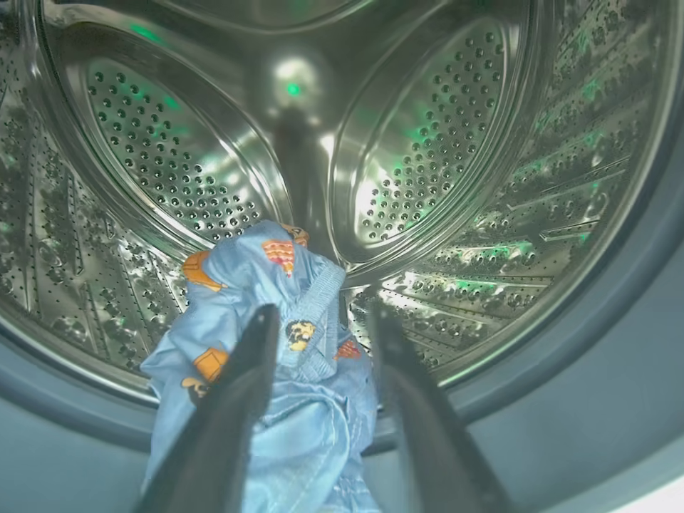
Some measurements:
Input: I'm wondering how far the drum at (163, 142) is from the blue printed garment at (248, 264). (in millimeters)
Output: 289
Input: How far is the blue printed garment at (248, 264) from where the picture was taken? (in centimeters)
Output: 19.0
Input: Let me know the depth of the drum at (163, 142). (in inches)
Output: 15.6
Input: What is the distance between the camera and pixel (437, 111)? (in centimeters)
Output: 41.9
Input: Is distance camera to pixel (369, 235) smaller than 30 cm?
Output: Nope
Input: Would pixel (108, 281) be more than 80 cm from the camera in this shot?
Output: Nope
